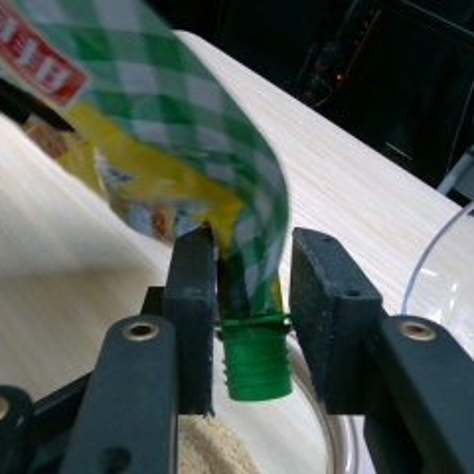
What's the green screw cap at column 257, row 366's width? 1.4 cm.
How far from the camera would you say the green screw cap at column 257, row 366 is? 9.9 cm.
